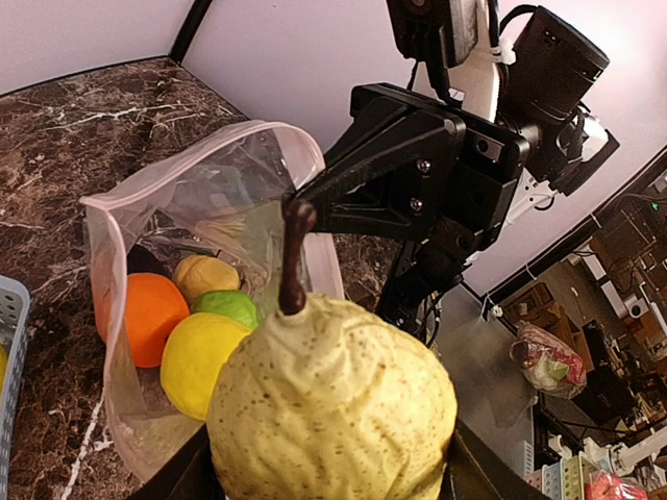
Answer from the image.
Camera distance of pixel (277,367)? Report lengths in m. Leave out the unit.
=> 0.069
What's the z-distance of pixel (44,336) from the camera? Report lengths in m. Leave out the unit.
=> 0.271
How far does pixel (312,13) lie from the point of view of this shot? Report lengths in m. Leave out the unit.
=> 0.647
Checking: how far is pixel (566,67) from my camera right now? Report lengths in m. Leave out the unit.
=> 0.155
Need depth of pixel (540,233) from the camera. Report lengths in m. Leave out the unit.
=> 0.721
